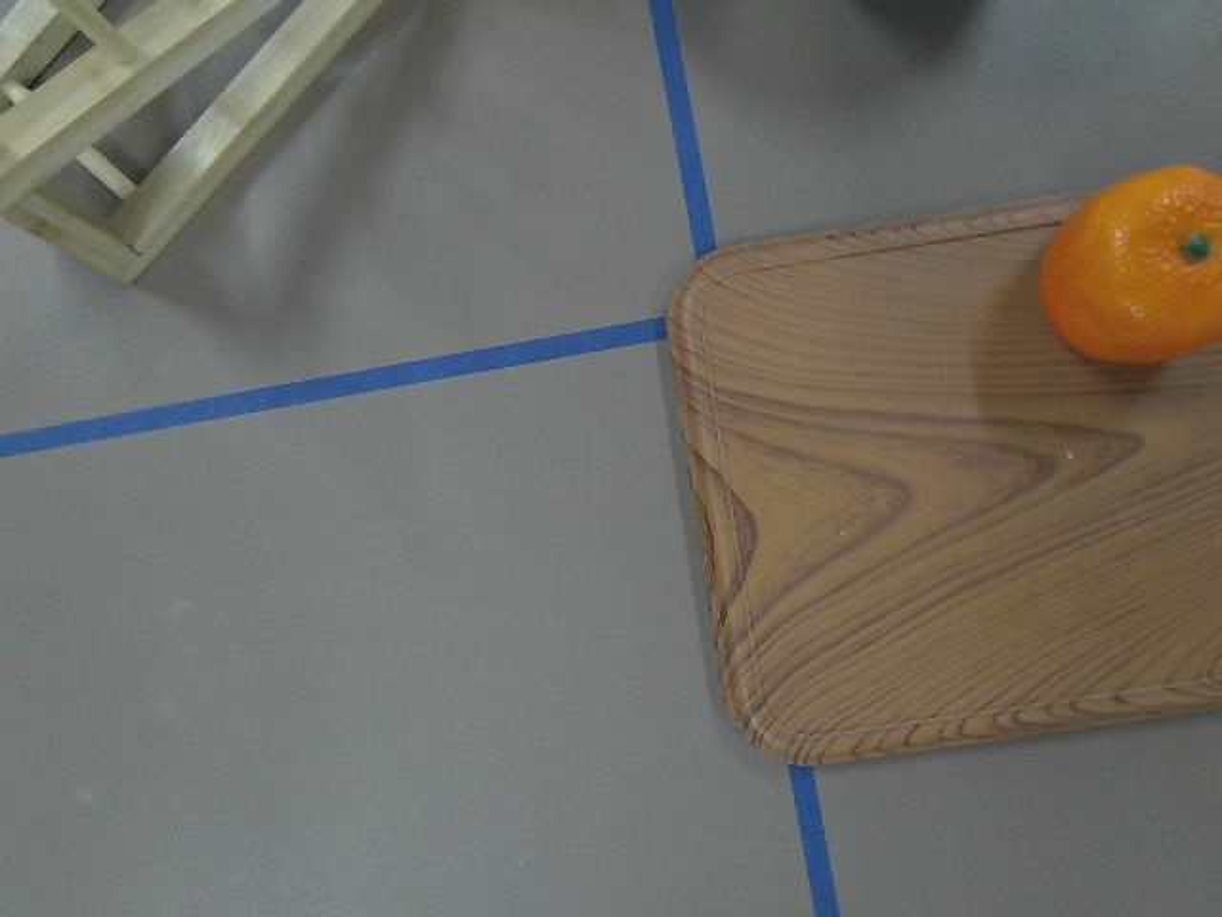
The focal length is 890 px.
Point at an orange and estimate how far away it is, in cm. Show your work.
Pixel: (1131, 272)
Edge pixels: (1130, 178), (1130, 362)
Apparent span = 362 - 178 = 184 px
True span ~ 6.7 cm
Depth = focal length * true span / apparent span = 890 * 6.7 / 184 = 32.4 cm
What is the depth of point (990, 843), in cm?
35.9
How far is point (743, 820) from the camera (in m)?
0.36
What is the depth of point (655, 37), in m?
0.39
